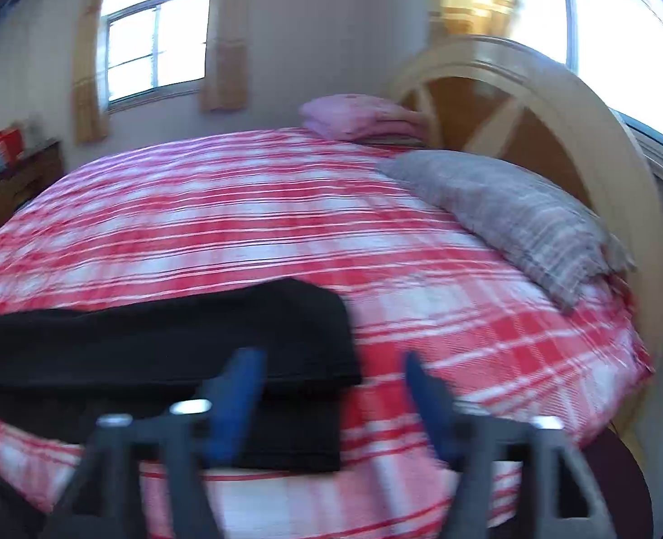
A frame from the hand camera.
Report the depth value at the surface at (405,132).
about 104.8 cm
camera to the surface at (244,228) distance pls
about 46.2 cm
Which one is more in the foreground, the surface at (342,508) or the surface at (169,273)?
the surface at (342,508)
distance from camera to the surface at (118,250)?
about 39.0 cm
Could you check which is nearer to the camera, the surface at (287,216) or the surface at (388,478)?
the surface at (388,478)
